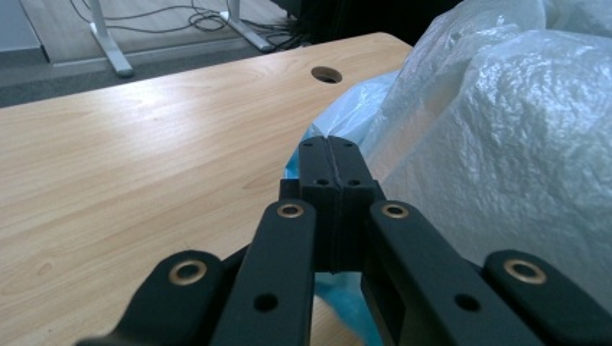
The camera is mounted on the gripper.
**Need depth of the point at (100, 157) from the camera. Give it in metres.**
It's about 0.288 metres away.

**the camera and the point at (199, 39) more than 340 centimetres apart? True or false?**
False

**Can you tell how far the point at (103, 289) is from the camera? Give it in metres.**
Approximately 0.213 metres.

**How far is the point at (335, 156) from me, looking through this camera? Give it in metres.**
Roughly 0.107 metres.

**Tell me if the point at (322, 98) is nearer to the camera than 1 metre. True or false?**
True

